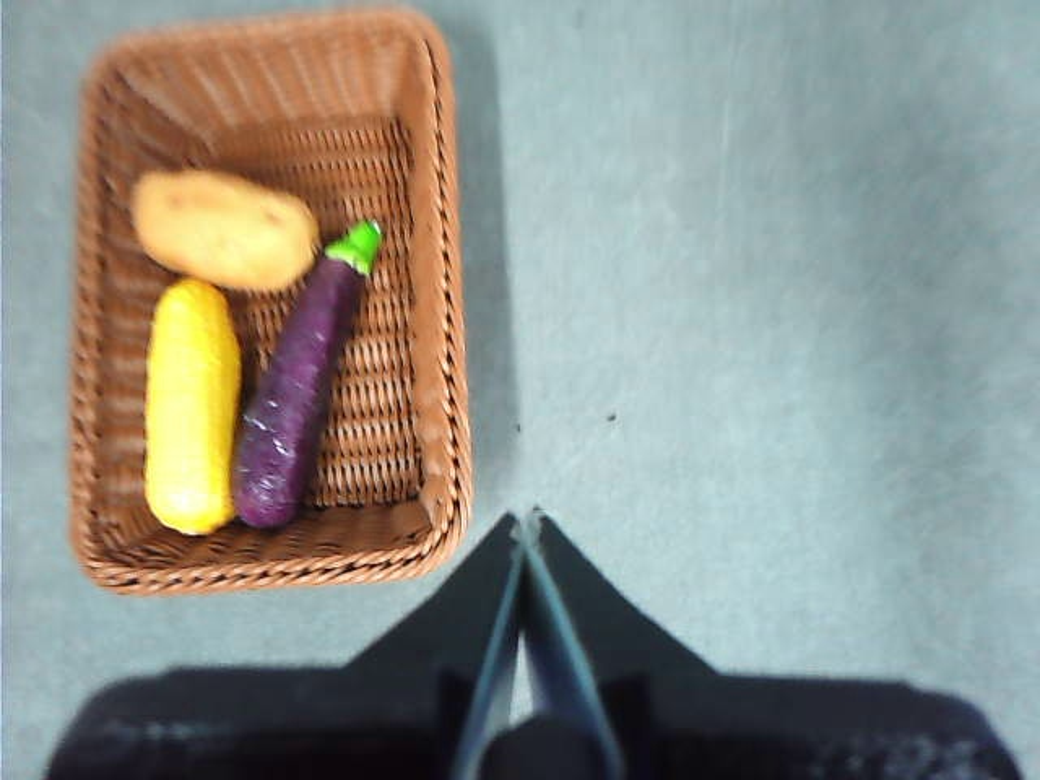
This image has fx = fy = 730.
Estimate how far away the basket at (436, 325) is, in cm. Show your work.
Real size ≈ 19.1 cm
Edges: (75, 309), (461, 292)
Size in pixels = √((461 - 75)² + (309 - 292)²) = 386 px
Depth = focal length × real size / size in pixels = 730 × 19.1 / 386 = 36.1 cm
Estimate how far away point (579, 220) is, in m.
0.42
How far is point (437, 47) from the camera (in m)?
0.37
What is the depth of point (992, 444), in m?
0.40
